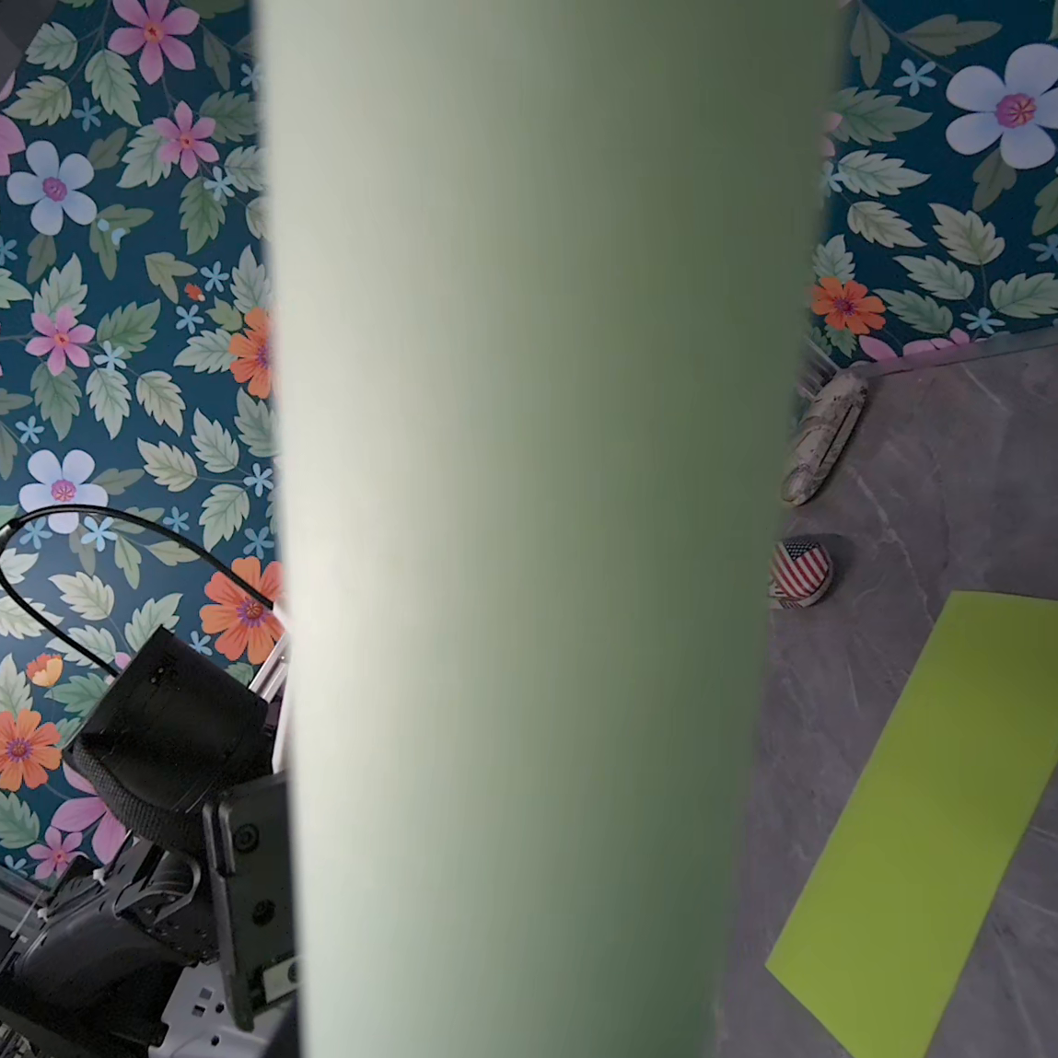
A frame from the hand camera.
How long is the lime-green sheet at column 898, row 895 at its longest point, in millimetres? Roughly 301 millimetres.
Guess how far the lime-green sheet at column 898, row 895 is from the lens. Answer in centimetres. 39.8 centimetres, roughly.
